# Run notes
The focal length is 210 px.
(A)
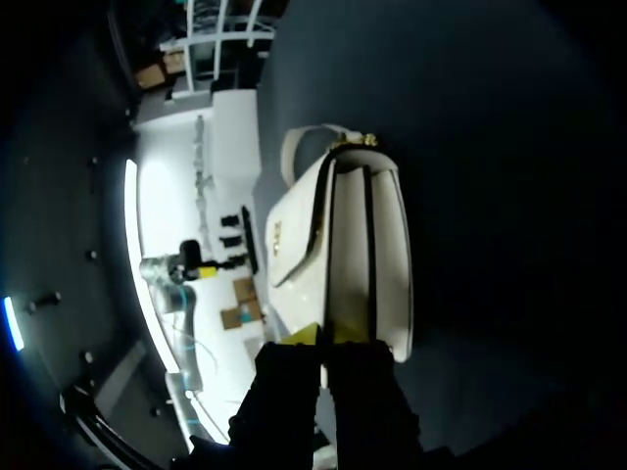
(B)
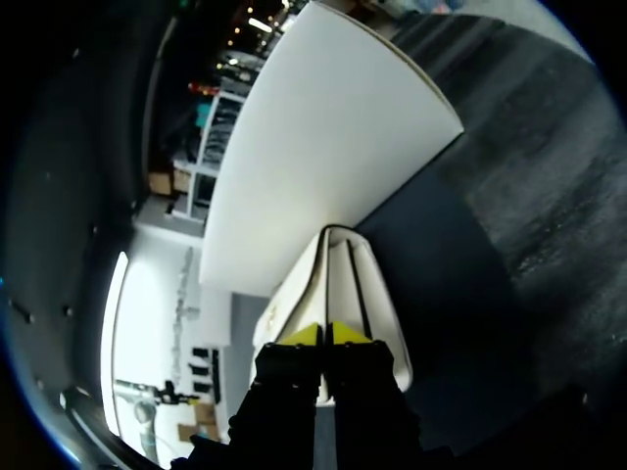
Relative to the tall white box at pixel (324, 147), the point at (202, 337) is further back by 1.8 feet.
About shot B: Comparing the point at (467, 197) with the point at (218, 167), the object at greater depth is the point at (218, 167).
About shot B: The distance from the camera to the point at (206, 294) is 2.6 feet.
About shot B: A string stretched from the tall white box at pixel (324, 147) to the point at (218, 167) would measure 9.8 feet.
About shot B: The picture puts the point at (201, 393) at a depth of 6.0 feet.
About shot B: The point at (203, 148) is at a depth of 7.2 feet.
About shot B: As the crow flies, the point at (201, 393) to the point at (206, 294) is 7.4 feet.
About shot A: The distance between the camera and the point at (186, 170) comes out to 8.0 feet.
